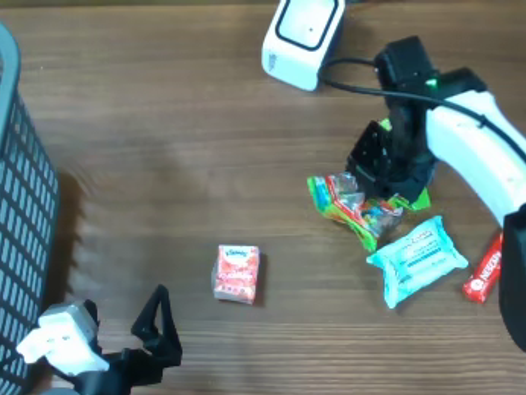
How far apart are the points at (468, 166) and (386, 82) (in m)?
0.192
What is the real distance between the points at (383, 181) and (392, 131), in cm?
6.2
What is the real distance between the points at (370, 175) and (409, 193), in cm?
5.4
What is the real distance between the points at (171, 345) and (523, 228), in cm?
38.4
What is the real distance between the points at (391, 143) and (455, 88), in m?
0.144
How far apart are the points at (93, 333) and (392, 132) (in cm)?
41.7
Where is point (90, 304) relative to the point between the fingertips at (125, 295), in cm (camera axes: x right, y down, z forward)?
-4.4, 1.1, 1.5
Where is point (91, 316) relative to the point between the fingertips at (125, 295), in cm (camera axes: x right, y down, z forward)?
-4.2, 2.5, 1.4
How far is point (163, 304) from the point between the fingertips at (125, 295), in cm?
5.7
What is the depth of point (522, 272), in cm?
54.1
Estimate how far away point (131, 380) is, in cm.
73.1
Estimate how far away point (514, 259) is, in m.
0.547
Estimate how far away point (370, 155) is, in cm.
84.9
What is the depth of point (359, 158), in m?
0.842
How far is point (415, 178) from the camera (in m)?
0.862
